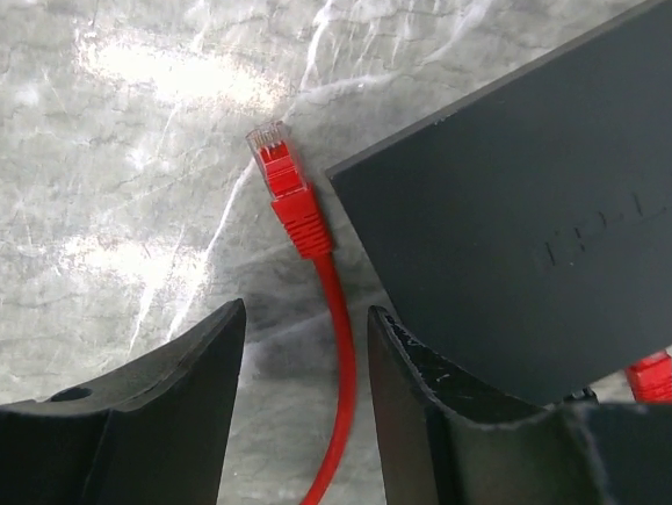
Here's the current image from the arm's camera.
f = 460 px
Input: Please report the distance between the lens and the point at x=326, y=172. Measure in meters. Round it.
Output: It's about 0.14 meters away.
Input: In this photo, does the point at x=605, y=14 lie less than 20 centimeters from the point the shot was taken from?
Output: Yes
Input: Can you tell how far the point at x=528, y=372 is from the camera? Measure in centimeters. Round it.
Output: 15 centimeters.
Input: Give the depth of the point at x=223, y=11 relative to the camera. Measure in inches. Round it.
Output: Approximately 5 inches.
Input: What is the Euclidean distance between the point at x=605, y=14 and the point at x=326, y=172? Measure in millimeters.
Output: Roughly 100 millimeters.
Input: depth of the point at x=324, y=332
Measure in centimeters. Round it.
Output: I'd say 16 centimeters.
